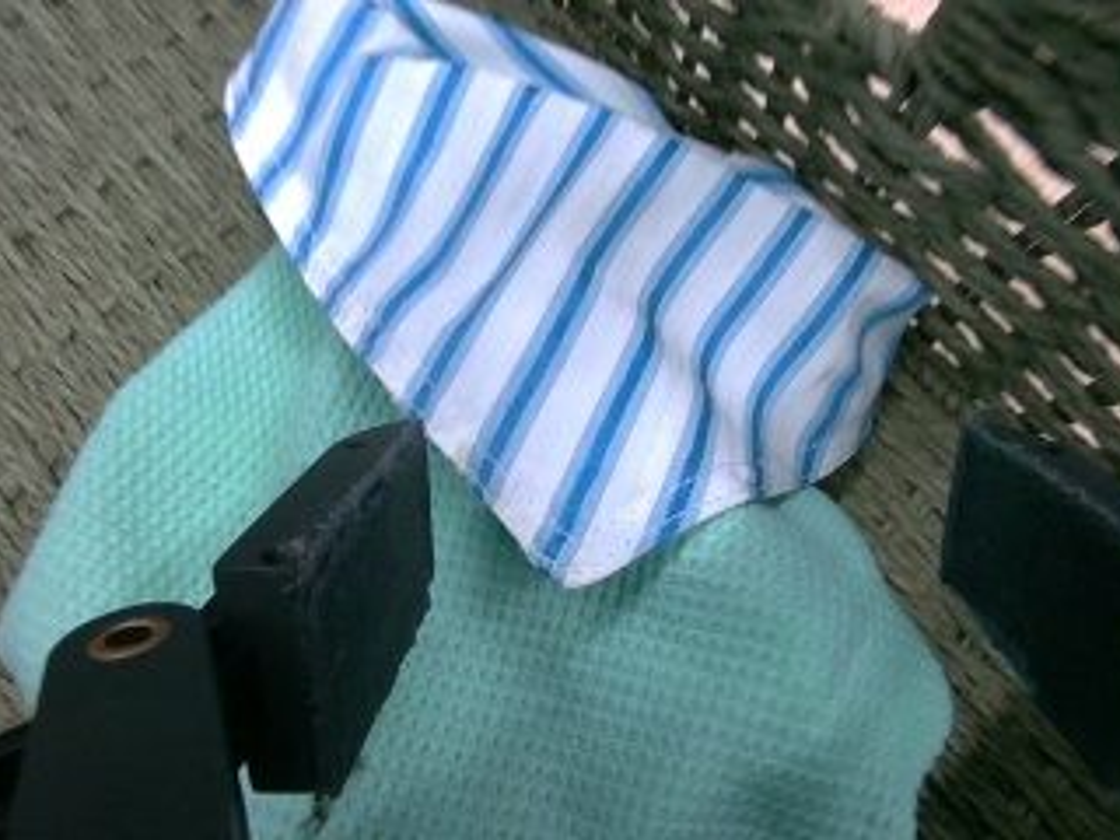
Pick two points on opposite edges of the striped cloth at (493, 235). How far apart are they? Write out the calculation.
Real size ≈ 13.1 cm
Edges: (257, 48), (803, 481)
Size in pixels = sqrt((803 - 257)^2 + (481 - 48)^2) = 697 px
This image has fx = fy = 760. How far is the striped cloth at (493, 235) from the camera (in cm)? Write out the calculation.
Distance from the camera = focal length * real size / size in pixels = 760 * 13.1 / 697 = 14.3 cm
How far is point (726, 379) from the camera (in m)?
0.137
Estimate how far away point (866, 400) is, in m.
0.151
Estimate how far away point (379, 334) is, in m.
0.128
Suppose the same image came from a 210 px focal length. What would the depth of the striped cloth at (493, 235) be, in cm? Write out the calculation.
Distance from the camera = focal length * real size / size in pixels = 210 * 13.1 / 697 = 3.9 cm
